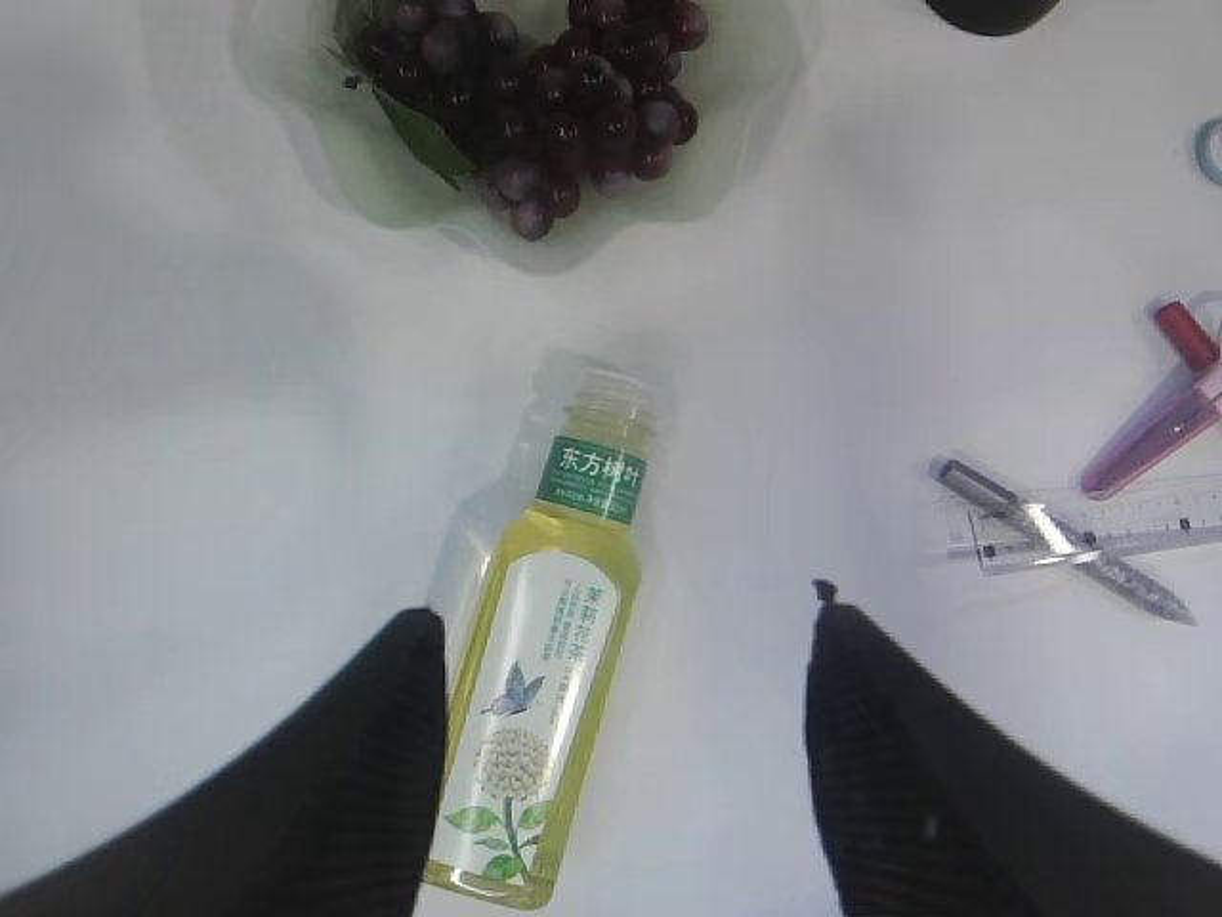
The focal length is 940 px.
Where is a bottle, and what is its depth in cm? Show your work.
Pixel: (537, 667)
Opposite edges: (475, 615), (617, 655)
Span in the image = sqrt((617 - 475)**2 + (655 - 615)**2) = 148 px
Physical span ~ 5.6 cm
Distance from the camera = focal length * physical span / span in the image = 940 * 5.6 / 148 = 35.6 cm
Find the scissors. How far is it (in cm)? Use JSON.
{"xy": [1211, 132], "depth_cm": 46.1}
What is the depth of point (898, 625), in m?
0.422
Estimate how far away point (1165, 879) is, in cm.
6.5
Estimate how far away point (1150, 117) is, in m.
0.461
